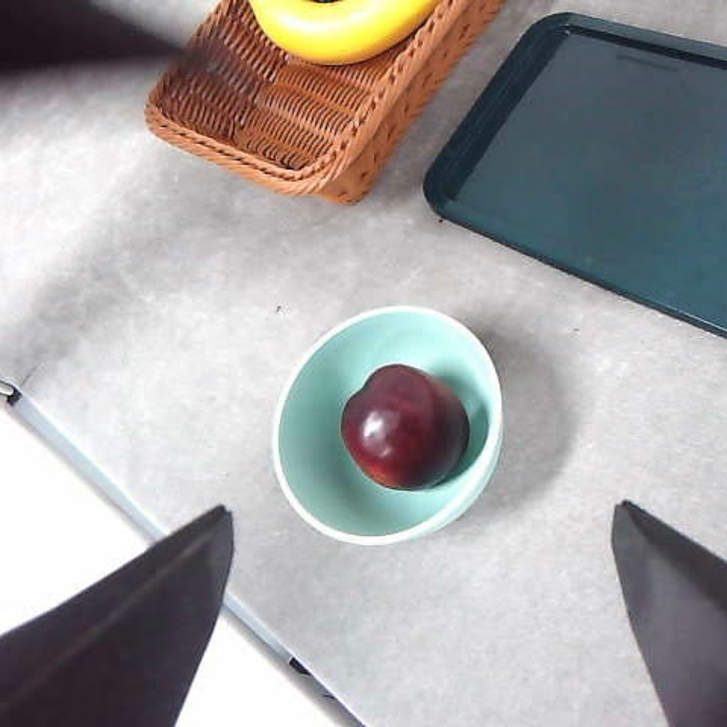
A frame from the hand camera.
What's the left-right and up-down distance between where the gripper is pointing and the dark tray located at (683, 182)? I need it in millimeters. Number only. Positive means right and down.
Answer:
145, -27
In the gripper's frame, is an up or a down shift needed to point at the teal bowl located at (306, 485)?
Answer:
down
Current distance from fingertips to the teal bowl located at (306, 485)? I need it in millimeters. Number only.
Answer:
230
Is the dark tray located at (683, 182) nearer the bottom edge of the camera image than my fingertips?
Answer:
no
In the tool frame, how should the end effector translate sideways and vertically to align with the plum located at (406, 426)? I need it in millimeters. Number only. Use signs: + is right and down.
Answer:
-8, 73
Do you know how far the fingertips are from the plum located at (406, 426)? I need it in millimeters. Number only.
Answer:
199
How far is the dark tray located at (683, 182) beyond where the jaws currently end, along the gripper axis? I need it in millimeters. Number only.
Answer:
286
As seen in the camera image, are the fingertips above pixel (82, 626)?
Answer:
yes
